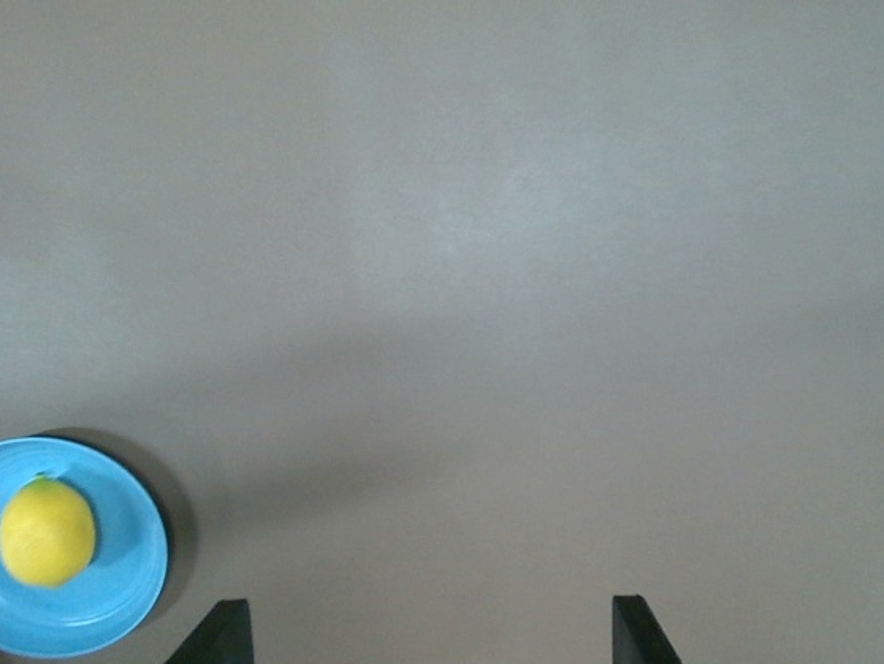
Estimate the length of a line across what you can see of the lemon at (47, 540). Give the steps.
True size ≈ 8.8 cm
Endpoints: (47, 477), (47, 587)
Size in pixels = 587 - 477 = 110 px
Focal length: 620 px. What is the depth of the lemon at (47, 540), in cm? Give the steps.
Depth = focal length * true size / size in pixels = 620 * 8.8 / 110 = 49.6 cm
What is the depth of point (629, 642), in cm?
13.1
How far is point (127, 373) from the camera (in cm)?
52.4
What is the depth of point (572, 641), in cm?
59.7
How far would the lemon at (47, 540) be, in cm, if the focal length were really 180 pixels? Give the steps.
Depth = focal length * true size / size in pixels = 180 * 8.8 / 110 = 14.4 cm
